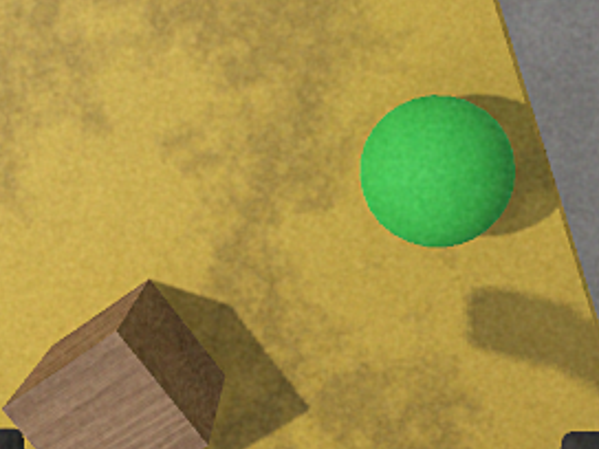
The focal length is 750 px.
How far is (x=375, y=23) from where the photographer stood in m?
0.223

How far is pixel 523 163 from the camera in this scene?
0.233 m

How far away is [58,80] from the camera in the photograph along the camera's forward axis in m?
0.229

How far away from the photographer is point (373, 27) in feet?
0.732

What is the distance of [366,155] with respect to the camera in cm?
20.7
